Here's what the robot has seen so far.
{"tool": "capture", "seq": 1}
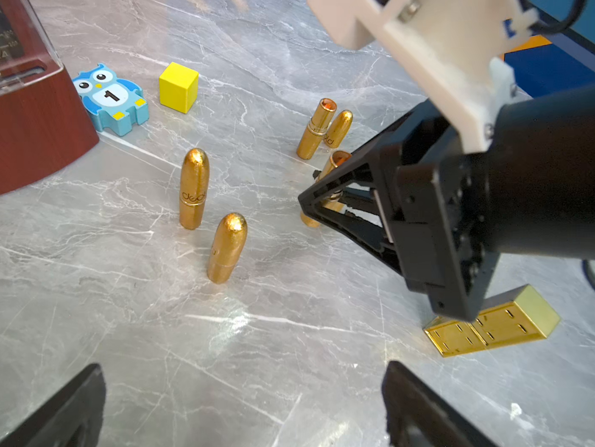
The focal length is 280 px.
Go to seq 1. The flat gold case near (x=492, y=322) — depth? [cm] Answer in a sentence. I'd say 21.1cm.
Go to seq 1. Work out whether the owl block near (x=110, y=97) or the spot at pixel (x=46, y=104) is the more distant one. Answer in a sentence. The owl block near (x=110, y=97) lies farther out.
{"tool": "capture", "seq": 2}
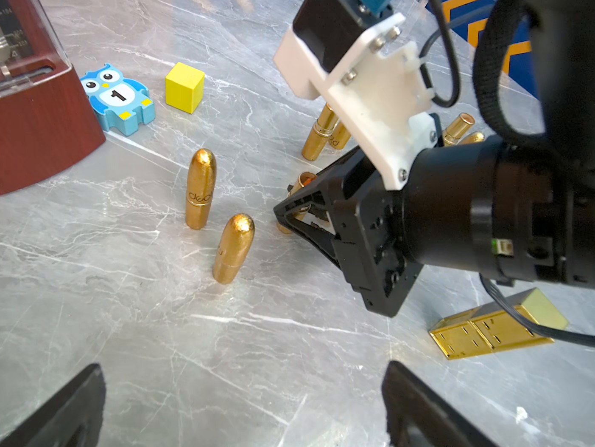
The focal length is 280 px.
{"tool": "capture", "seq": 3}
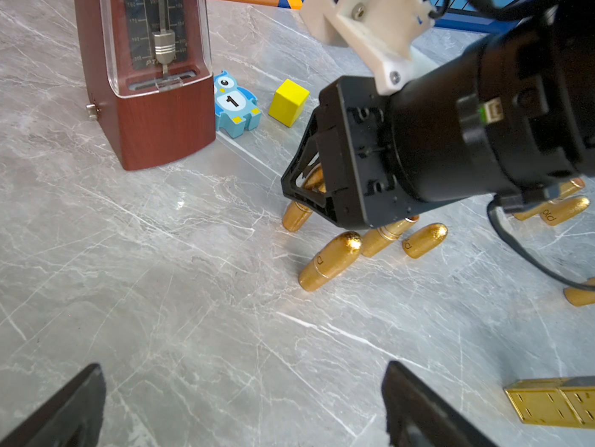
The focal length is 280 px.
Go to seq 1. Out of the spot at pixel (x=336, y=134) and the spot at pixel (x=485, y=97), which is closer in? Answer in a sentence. The spot at pixel (x=485, y=97) is closest.
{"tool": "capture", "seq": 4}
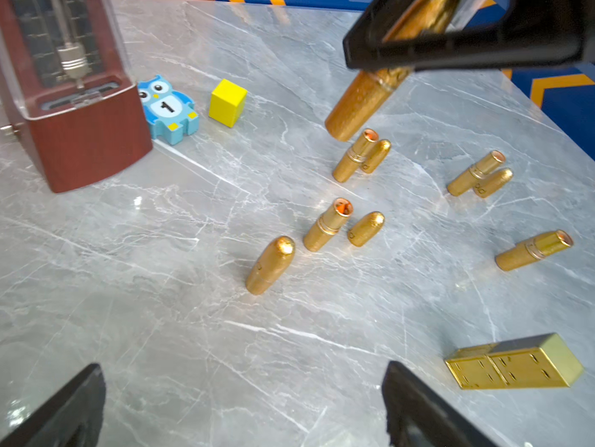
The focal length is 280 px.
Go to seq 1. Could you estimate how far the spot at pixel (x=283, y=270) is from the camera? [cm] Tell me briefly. Around 23.4cm.
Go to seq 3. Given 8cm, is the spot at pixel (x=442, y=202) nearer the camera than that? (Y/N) N
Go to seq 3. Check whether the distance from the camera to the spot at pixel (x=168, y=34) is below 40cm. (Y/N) Y
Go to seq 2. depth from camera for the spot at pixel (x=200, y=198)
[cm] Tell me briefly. Around 18.8cm.
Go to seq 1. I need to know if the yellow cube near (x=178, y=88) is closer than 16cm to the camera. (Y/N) N
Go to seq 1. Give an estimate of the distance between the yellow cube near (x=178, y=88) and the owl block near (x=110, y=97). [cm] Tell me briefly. Best guess: 6.2cm.
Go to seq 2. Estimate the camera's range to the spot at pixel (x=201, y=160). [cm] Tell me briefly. Roughly 16.7cm.
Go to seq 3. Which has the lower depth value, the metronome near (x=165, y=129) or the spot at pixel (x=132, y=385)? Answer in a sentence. Pretty sure it's the spot at pixel (x=132, y=385).
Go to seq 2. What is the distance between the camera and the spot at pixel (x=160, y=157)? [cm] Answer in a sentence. Its depth is about 24.1cm.
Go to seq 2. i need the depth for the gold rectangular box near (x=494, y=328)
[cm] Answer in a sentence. It's about 21.4cm away.
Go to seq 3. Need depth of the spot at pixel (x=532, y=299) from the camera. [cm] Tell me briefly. Close to 32.2cm.
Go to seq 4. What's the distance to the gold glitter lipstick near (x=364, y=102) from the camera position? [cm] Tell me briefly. Depth: 14.7cm.
